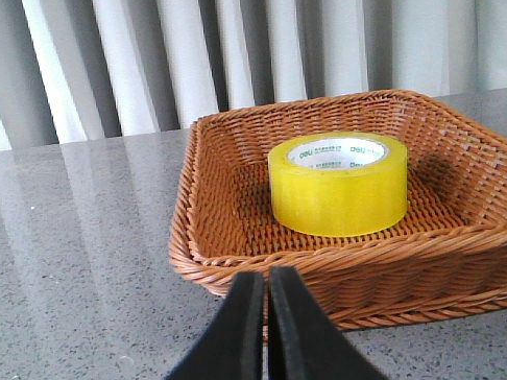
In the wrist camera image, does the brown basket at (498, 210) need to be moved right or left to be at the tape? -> left
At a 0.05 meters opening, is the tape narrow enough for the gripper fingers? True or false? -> false
